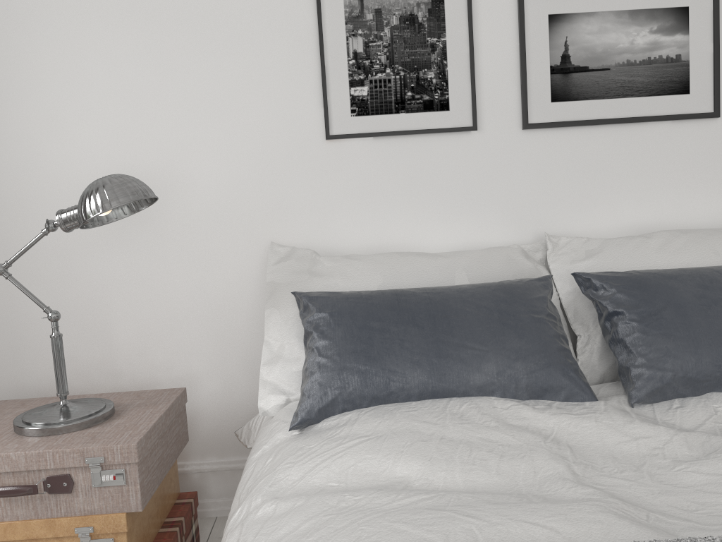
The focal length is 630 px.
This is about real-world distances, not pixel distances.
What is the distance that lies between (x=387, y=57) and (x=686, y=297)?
1.25 metres

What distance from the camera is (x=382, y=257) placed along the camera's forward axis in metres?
2.06

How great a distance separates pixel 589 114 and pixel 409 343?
3.86 ft

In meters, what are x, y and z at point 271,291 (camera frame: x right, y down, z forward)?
(-0.29, 0.07, 2.06)

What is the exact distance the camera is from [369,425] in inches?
60.7

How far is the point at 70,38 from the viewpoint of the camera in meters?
2.18

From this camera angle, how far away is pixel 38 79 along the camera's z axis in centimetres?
219

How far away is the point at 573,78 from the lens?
2243mm

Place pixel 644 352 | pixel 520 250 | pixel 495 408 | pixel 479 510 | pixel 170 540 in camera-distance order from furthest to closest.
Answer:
pixel 520 250, pixel 170 540, pixel 644 352, pixel 495 408, pixel 479 510

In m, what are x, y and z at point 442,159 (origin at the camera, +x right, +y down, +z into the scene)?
(0.29, -0.40, 2.26)

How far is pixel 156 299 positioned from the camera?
7.49 feet

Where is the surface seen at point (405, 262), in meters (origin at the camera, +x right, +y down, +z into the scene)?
(0.15, -0.03, 2.04)

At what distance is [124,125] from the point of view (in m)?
2.22

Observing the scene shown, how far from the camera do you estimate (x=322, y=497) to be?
127 centimetres

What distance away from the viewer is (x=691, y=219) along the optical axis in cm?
231

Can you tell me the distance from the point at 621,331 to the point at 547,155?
78 cm

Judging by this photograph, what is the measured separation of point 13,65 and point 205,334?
115cm

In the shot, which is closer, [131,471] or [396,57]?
[131,471]

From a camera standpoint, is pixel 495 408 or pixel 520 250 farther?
pixel 520 250

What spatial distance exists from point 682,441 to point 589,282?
2.03 feet

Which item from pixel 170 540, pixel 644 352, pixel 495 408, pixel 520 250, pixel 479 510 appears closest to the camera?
pixel 479 510

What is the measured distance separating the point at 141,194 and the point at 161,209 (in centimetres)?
56

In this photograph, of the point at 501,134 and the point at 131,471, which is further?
the point at 501,134
